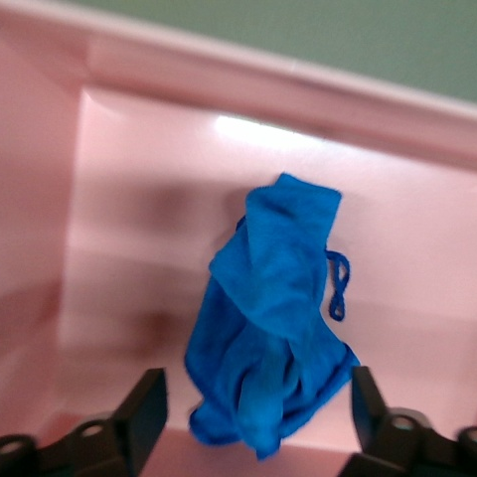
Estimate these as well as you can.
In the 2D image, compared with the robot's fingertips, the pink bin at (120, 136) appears higher.
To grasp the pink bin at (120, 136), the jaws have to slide left.
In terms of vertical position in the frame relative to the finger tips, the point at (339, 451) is further down.
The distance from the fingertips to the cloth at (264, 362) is 3.6cm.
